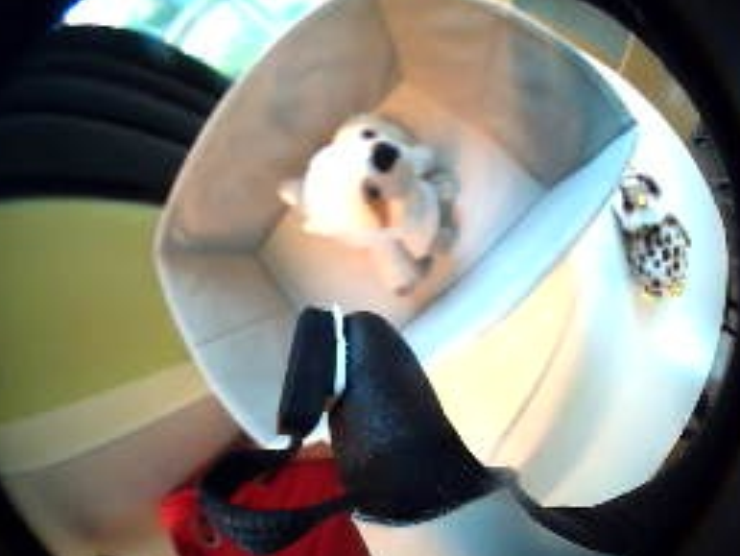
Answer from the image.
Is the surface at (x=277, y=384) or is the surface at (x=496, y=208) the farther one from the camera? The surface at (x=496, y=208)
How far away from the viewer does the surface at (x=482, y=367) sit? 26.7 cm
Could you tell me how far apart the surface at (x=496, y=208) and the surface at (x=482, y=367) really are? 18.9 cm
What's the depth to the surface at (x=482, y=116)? 19.3 cm
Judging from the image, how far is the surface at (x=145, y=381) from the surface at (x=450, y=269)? 57.8 cm
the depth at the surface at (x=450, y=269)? 24.9 cm
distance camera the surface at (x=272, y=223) 27.7 cm
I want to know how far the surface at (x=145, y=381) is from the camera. 28.0 cm
